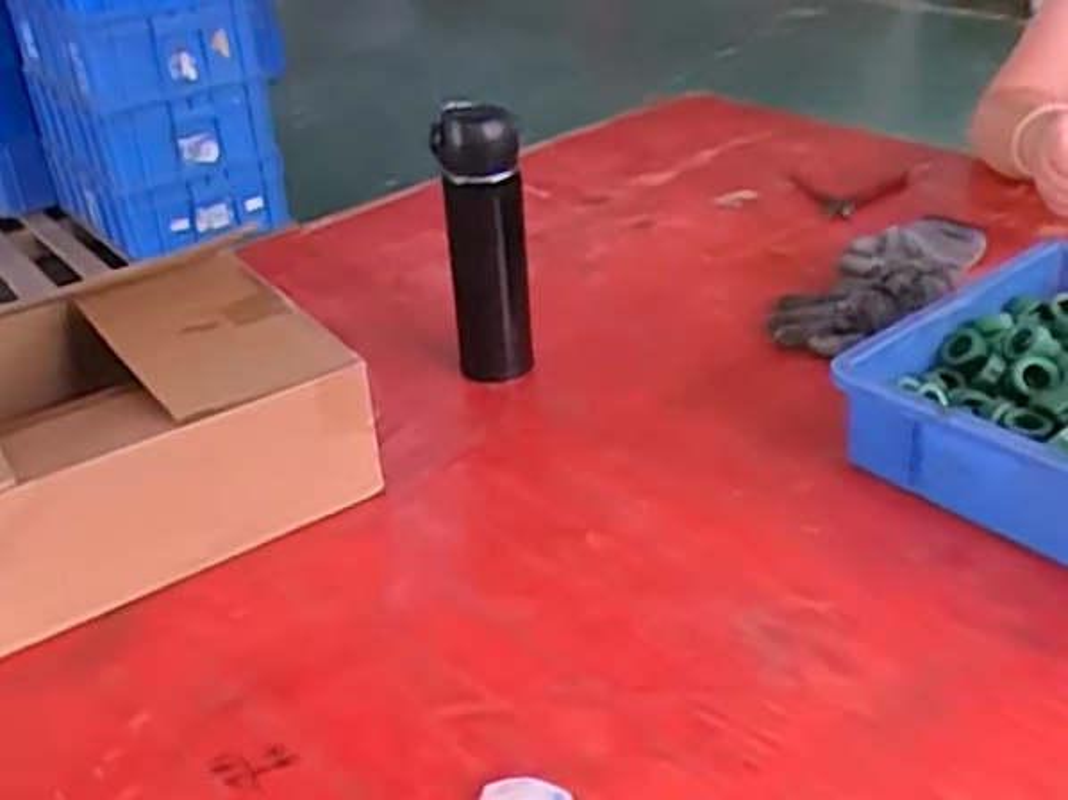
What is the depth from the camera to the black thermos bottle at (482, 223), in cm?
90.1
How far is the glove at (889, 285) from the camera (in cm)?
99.0
